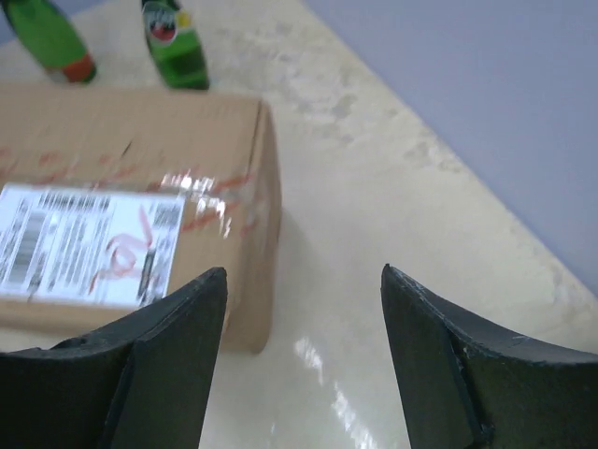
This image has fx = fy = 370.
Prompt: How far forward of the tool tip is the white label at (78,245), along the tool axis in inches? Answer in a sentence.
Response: Moving straight along its axis, the tool tip reaches the level of the white label at (78,245) after 2.5 inches.

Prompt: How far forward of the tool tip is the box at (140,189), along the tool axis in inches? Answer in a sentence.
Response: Moving straight along its axis, the tool tip reaches the level of the box after 4.0 inches.

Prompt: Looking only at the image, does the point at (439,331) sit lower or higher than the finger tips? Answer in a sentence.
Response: The point at (439,331) is lower in the image.

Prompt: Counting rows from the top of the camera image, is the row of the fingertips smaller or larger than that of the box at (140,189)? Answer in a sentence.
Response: The row number is larger for the fingertips.

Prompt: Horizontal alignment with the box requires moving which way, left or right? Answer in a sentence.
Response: To reach the box, the hand has to go left.

